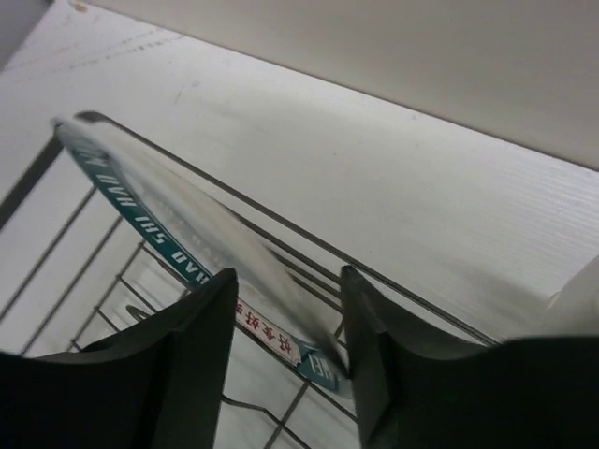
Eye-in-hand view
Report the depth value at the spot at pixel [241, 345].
~26.3 centimeters.
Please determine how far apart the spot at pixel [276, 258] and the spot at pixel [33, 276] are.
~25.0 centimeters.
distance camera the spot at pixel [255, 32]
~31.2 centimeters.
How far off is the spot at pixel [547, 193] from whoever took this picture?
~23.4 centimeters.
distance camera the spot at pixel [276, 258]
~27.3 centimeters.
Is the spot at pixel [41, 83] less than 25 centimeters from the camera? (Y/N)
N.
